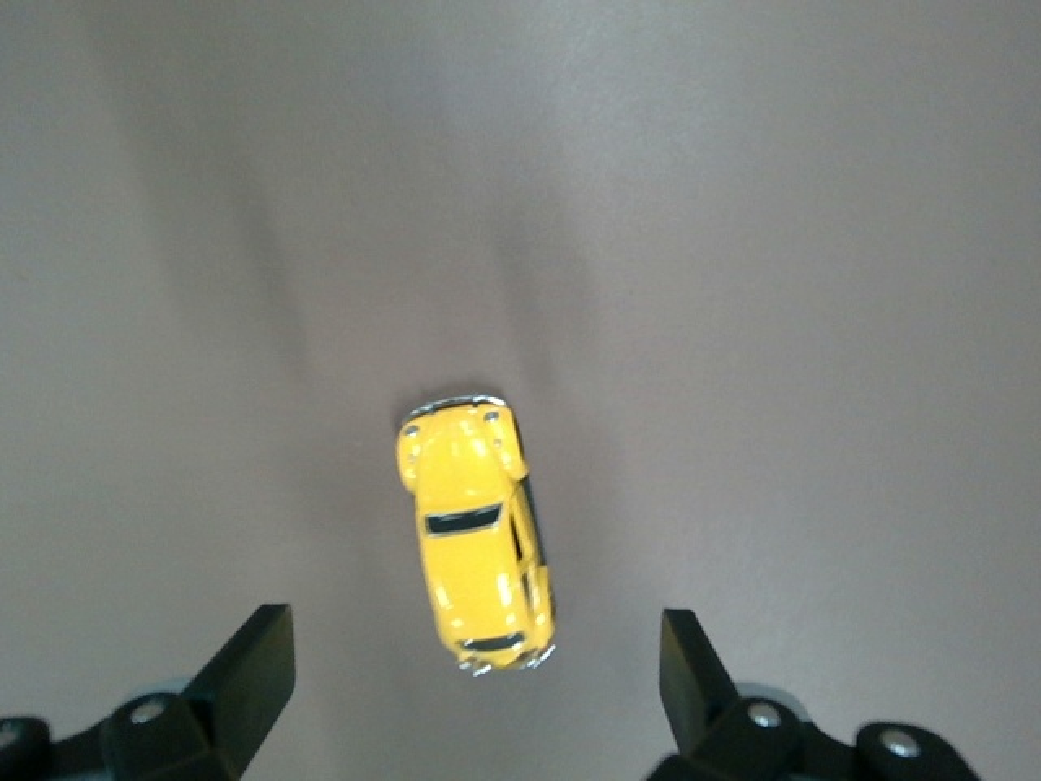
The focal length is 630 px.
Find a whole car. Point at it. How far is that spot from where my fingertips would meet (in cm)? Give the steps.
Where the fingertips would meet: pixel (483, 622), depth ≈ 16.4 cm
Whole car: pixel (475, 534), depth ≈ 22.2 cm
Forward = object depth - fingertip depth = 22.2 - 16.4 = 5.8 cm
Right of the fingertips ≈ -0.6 cm
Down from the fingertips ≈ -1.0 cm
Total distance = sqrt(forward^2 + right^2 + down^2) = sqrt(5.8^2 + (-0.6)^2 + (-1.0)^2) = 5.9 cm
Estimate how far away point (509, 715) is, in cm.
26.8
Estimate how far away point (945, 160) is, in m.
0.227
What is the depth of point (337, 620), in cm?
26.4
